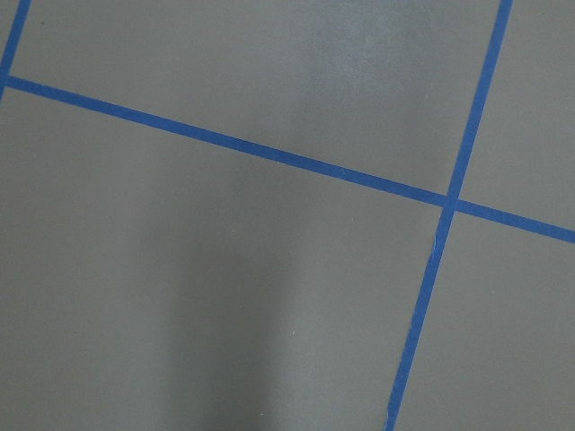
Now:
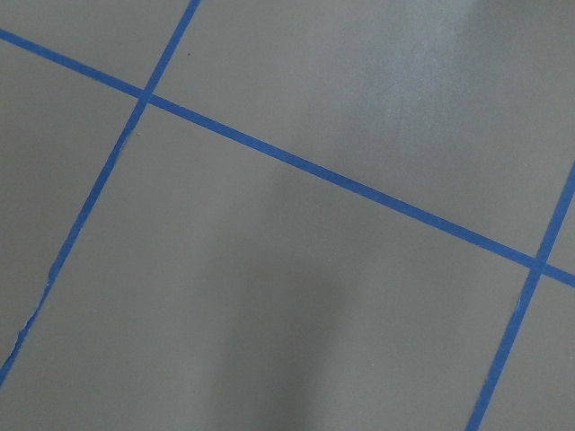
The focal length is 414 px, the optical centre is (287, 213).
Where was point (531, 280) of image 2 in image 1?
[444, 219]
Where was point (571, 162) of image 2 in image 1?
[475, 89]
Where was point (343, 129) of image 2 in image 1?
[230, 86]
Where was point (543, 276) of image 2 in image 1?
[456, 213]
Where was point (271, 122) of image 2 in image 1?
[149, 89]
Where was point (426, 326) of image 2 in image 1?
[344, 283]
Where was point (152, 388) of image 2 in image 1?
[69, 394]
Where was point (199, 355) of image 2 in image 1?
[112, 352]
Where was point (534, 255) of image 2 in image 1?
[445, 193]
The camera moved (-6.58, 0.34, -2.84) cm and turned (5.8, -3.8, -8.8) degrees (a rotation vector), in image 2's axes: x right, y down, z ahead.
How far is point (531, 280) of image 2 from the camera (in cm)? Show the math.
Match in image 1: (444, 219)
Lens distortion: small
Corrected for the turn = (444, 219) rotated by (-5.8, 3.8, 8.8) degrees = (472, 289)
Shift in x = 472 − 531 = -59 px
Pixels from centre = 472 − 287 = 185 px
Depth = (focal length × move right − pixels from centre × move ahead) / shift = (414 × (-6.58) − 185 × (-2.84)) / (-59) = (-2724.12 − (-525.4)) / (-59) = -2198.72 / (-59) = 37.3 cm
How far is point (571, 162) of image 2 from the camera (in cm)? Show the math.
Match in image 1: (475, 89)
Lens distortion: small
Corrected for the turn = (475, 89) rotated by (-5.8, 3.8, 8.8) degrees = (519, 162)
Shift in x = 519 − 571 = -52 px
Pixels from centre = 519 − 287 = 232 px
Depth = (focal length × move right − pixels from centre × move ahead) / shift = (414 × (-6.58) − 232 × (-2.84)) / (-52) = (-2724.12 − (-658.88)) / (-52) = -2065.24 / (-52) = 39.7 cm
